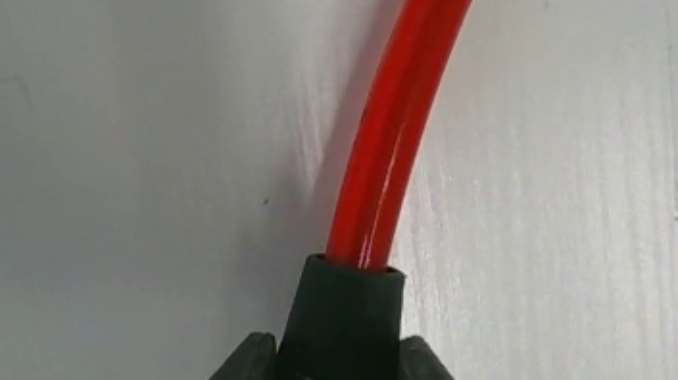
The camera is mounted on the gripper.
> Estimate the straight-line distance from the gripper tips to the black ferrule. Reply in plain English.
It measures 0.011 m.
